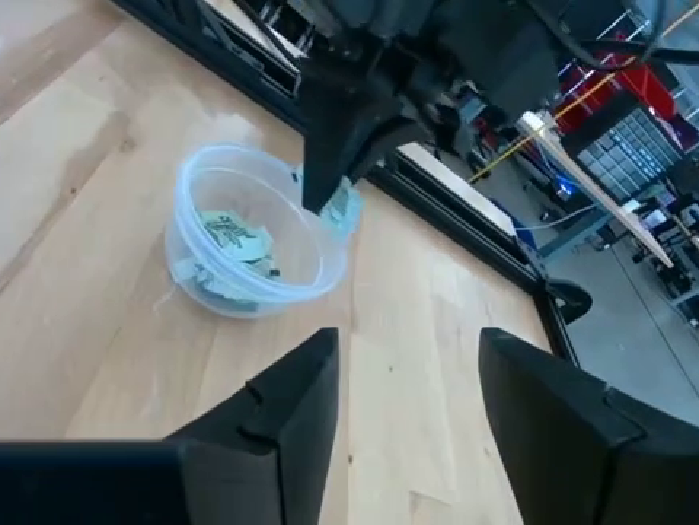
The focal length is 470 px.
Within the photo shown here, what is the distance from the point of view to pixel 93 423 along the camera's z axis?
192 mm

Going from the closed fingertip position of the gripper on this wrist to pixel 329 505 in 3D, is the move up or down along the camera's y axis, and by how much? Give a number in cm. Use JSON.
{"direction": "down", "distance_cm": 10.5}

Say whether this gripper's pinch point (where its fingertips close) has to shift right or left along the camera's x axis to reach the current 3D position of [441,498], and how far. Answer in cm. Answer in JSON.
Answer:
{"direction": "right", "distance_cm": 4.5}

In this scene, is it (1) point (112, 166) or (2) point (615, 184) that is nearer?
(1) point (112, 166)

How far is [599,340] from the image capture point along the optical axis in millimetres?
3123

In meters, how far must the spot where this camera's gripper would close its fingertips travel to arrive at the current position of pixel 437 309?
0.328

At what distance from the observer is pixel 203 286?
249 mm

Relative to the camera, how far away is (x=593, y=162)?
2.351m

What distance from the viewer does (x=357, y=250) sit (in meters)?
0.398

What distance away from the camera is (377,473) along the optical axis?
0.272m

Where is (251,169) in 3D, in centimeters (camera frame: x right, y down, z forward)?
(-5.9, -5.6, 28.7)

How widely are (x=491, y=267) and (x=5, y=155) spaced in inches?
19.15

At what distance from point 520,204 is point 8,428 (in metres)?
3.992

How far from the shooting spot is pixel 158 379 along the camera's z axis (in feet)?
0.722

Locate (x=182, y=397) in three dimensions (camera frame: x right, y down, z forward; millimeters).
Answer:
(-78, 63, 223)

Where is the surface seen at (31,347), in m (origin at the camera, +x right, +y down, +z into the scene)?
(-0.129, 0.035, 0.193)

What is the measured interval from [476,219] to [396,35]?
0.391m

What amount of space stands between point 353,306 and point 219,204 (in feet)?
0.410

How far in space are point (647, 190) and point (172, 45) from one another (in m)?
2.689

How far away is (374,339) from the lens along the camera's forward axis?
0.344 m

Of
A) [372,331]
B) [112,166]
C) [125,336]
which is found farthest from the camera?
[372,331]

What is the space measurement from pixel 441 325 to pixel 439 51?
245 mm

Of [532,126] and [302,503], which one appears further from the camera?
[532,126]

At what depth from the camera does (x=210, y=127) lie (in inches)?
14.34

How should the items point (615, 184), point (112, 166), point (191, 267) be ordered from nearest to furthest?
point (191, 267) < point (112, 166) < point (615, 184)

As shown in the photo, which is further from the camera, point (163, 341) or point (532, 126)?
point (532, 126)

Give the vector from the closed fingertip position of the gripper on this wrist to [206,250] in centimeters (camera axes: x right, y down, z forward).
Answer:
(-8.1, -2.5, 11.3)
